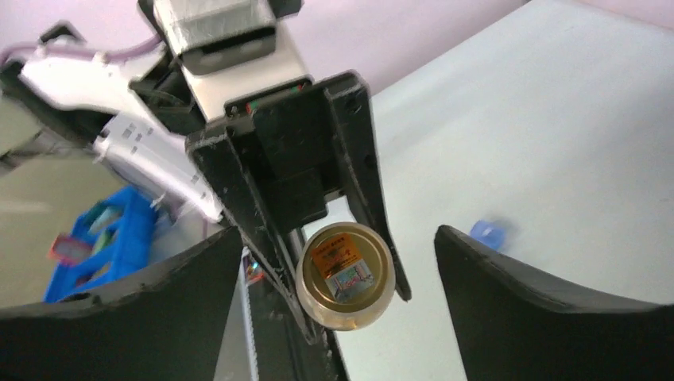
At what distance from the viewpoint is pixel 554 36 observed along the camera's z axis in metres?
0.665

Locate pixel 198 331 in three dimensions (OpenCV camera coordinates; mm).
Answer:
(-43, 42, 103)

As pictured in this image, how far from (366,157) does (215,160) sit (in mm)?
77

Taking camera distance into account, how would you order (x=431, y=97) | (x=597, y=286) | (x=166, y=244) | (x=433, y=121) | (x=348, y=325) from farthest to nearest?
1. (x=166, y=244)
2. (x=431, y=97)
3. (x=433, y=121)
4. (x=597, y=286)
5. (x=348, y=325)

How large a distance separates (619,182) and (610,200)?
3.2 cm

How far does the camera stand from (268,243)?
0.181 m

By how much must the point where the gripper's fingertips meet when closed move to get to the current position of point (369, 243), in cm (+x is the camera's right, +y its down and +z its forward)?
(1.3, 0.5, -0.5)

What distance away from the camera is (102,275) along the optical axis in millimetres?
790

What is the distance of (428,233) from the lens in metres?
0.531

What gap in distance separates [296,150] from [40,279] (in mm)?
1115

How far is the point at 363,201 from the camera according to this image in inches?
7.42

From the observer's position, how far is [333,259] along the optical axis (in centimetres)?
14.3

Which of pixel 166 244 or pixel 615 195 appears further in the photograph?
pixel 166 244

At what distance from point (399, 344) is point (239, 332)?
0.897 feet

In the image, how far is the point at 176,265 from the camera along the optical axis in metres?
0.097

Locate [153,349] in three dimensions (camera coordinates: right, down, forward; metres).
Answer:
(-0.043, 0.037, 0.079)

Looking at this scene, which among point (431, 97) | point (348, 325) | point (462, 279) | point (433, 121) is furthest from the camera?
point (431, 97)

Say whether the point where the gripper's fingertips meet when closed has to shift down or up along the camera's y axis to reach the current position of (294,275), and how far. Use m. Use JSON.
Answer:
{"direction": "down", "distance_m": 0.028}

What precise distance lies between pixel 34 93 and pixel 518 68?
74.8 centimetres

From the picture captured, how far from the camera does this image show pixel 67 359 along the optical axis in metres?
0.057

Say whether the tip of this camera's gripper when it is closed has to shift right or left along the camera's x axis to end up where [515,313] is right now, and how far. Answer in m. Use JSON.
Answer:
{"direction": "right", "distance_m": 0.043}

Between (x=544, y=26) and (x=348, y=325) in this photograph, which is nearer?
(x=348, y=325)

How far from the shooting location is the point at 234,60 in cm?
16.2

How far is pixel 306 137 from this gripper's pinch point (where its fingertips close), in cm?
6.6

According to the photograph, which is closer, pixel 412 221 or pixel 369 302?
pixel 369 302

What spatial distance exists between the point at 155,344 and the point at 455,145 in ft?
1.958

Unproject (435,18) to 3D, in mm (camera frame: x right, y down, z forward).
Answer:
(219, -398, 780)
